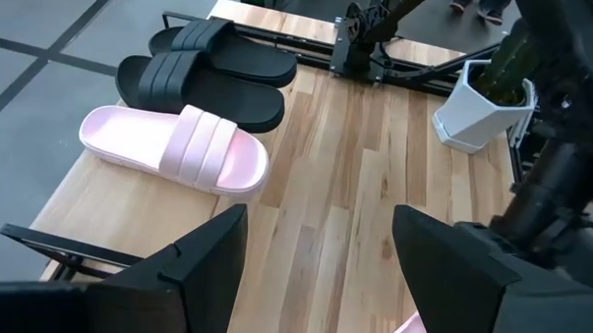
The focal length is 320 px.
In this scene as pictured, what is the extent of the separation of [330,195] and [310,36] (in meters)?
0.45

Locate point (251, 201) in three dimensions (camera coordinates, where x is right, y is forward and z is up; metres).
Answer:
(-0.082, 0.581, -0.064)

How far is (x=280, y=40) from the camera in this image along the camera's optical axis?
797 mm

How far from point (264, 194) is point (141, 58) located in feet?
1.05

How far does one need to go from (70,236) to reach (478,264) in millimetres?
592

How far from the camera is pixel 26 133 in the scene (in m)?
1.60

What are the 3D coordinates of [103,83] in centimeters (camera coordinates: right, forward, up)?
(-110.7, 182.0, 47.5)

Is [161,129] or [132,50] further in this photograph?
[132,50]

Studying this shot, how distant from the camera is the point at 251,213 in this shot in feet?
1.87

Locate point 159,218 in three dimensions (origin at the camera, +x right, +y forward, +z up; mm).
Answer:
(-228, 532, -87)

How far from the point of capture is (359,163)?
0.65 meters

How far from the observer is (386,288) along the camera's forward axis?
0.52m

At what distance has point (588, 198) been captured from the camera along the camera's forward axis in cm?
29.9

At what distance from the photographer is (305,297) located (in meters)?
0.50

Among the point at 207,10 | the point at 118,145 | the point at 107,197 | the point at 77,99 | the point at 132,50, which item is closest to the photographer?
the point at 118,145

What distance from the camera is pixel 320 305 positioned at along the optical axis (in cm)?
49.8

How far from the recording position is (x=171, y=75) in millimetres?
450

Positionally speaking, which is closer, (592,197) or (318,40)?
(592,197)

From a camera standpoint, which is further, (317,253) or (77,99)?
(77,99)

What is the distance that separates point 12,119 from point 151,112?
1.72 metres

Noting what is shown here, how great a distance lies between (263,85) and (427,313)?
0.44m

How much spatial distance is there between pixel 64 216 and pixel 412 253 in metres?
0.59

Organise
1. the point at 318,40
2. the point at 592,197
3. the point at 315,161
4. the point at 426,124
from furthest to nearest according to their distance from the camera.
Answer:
the point at 318,40, the point at 426,124, the point at 315,161, the point at 592,197
